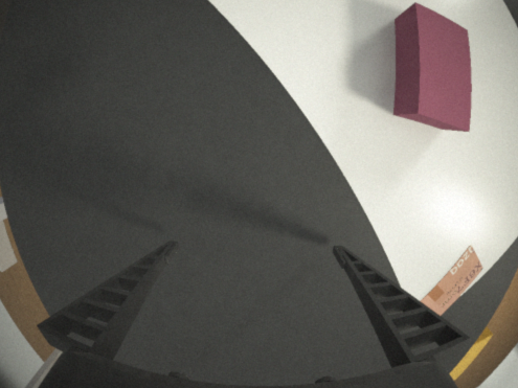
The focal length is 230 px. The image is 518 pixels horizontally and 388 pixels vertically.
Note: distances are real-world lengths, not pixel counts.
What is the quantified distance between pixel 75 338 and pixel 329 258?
37.9 centimetres

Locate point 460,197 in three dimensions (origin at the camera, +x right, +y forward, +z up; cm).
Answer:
(15.7, 12.8, -0.3)

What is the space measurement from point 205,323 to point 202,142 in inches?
5.90

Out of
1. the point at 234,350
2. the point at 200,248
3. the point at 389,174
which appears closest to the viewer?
the point at 389,174

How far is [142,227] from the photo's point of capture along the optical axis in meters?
0.15

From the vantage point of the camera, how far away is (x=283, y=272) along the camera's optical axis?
0.494 feet

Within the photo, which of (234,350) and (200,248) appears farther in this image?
(234,350)

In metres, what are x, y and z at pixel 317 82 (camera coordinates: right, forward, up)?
(0.033, 0.115, 0.064)

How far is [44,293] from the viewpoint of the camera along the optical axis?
19.3 centimetres

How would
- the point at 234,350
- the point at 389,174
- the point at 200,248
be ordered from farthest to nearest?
1. the point at 234,350
2. the point at 200,248
3. the point at 389,174

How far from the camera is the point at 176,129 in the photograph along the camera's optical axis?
5.02 inches

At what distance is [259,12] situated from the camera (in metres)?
0.10

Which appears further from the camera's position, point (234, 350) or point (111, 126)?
point (234, 350)

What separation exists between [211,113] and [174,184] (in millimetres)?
50

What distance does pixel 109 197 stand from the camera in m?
0.14

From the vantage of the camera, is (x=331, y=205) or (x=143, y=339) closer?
(x=331, y=205)

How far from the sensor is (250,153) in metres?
0.13

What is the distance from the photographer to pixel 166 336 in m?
0.18

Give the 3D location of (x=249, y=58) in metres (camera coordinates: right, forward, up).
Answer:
(-0.005, 0.114, 0.078)

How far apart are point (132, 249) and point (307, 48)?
0.18m

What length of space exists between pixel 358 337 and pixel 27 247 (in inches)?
15.26

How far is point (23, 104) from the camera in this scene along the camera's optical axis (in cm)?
12.3

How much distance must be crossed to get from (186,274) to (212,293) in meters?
0.03
